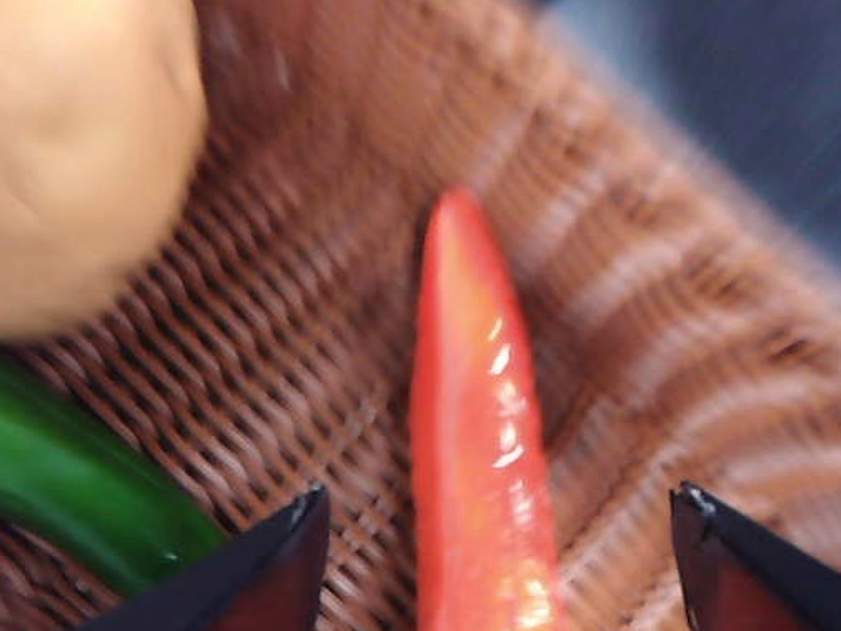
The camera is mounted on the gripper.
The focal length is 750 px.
(1) What's the left-right, up-down, front-back correction to get the jaws on the tan potato at (67,132)?
Options: 0.083m to the right, then 0.061m up, then 0.035m forward | 0.083m to the left, then 0.061m down, then 0.035m forward | 0.083m to the right, then 0.061m down, then 0.035m forward | 0.083m to the left, then 0.061m up, then 0.035m forward
Solution: 0.083m to the left, then 0.061m up, then 0.035m forward
(2) Along the direction of approach, how far does the green vegetable at (75,481) lie ahead of the tips?
Options: 0.050m | 0.026m
Solution: 0.026m
(3) lateral offset of the green vegetable at (75,481) from the gripper fingers?
Options: 0.090m to the right | 0.090m to the left
Solution: 0.090m to the left
